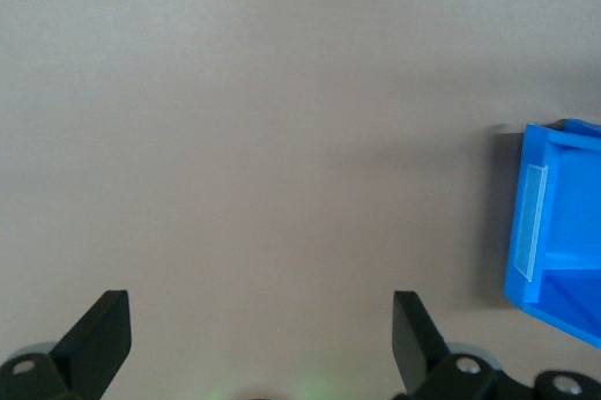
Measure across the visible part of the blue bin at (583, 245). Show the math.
Physical size ~ 26.6 cm
Edge pixels: (580, 120), (580, 338)
Size in pixels = 338 - 120 = 218 px
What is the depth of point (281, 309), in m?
0.661
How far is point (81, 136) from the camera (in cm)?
60.3
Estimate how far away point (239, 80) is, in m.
0.581
